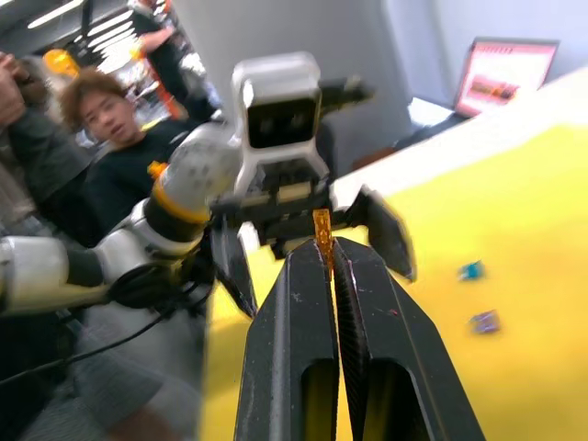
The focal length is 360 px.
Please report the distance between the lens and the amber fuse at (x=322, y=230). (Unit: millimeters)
Approximately 102 mm.
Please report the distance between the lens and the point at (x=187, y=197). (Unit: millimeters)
Approximately 315 mm.
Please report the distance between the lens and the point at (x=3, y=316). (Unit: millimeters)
Approximately 295 mm.
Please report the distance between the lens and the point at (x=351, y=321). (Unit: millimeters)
Approximately 68 mm.
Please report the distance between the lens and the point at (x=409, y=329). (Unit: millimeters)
Approximately 64 mm.
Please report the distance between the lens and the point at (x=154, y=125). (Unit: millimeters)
Approximately 1030 mm.
